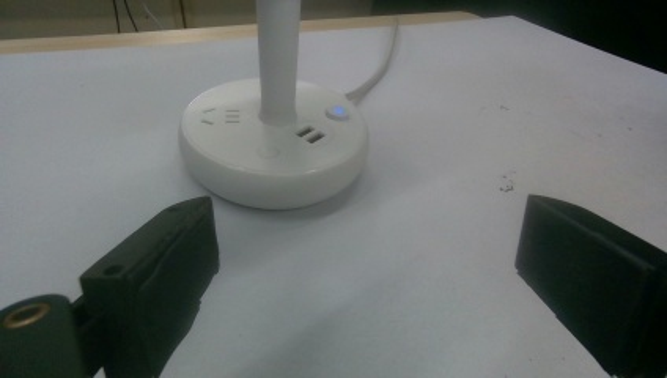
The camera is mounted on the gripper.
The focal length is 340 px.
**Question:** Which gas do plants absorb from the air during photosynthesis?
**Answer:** Carbon dioxide

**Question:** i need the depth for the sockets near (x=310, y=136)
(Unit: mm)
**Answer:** 205mm

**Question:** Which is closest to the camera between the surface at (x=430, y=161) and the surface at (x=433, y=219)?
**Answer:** the surface at (x=433, y=219)

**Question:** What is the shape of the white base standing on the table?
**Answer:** The base is round, like a thick disc.

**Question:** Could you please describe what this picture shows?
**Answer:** The picture shows a white device with a round base, an upright post, power outlets and a cord on a pale tabletop, with two dark gripper fingers in the foreground.

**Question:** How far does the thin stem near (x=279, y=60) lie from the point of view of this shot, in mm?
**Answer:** 183mm

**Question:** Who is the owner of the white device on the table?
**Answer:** The photo does not reveal who owns the device.

